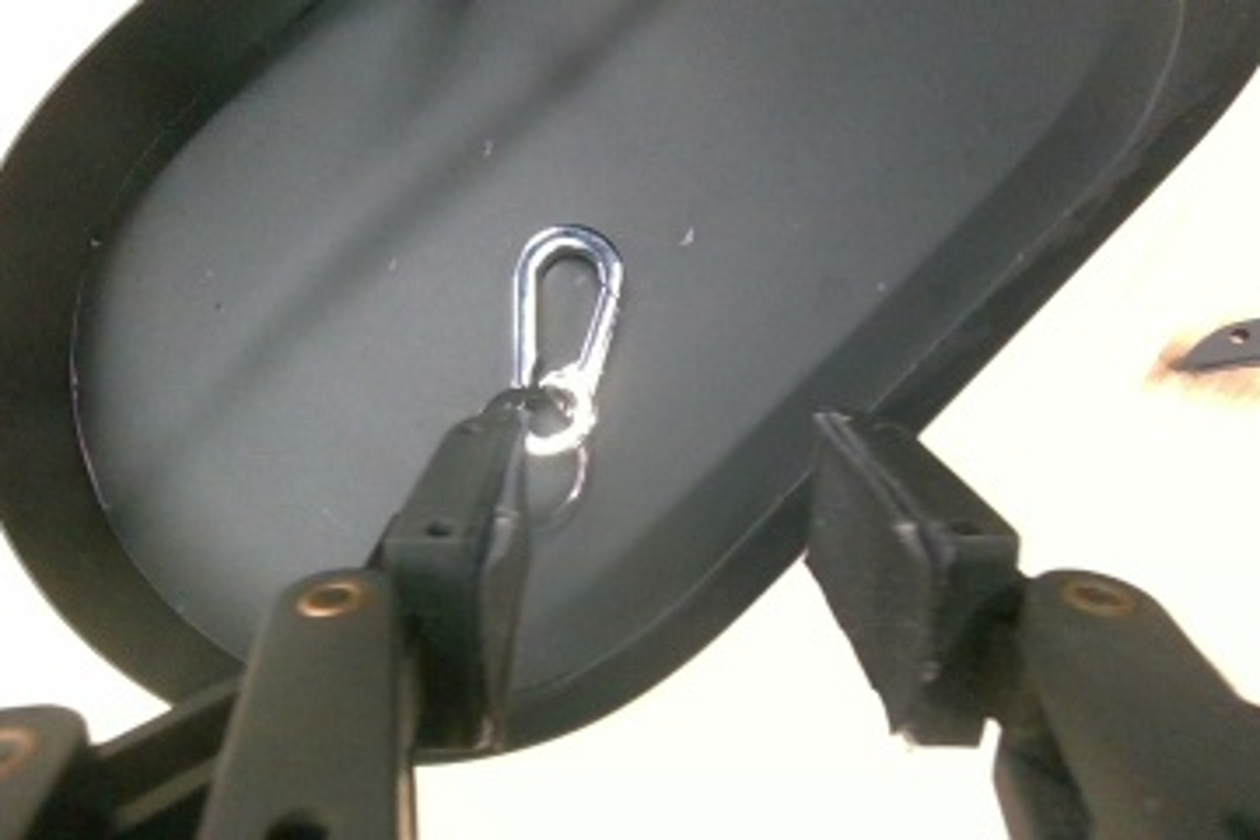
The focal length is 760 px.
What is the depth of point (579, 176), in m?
0.170
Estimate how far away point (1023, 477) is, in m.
0.173
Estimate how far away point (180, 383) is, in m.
0.159
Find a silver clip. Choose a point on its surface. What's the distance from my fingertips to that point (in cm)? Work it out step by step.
Where the fingertips would meet: pixel (663, 470), depth ~ 11.4 cm
Silver clip: pixel (565, 239), depth ~ 16.8 cm
Ahead = object depth - fingertip depth = 16.8 - 11.4 = 5.4 cm
Right of the fingertips ~ -1.7 cm
Down from the fingertips ~ -4.7 cm
Straight-line distance = sqrt(ahead**2 + right**2 + down**2) = sqrt(5.4**2 + (-1.7)**2 + (-4.7)**2) = 7.4 cm
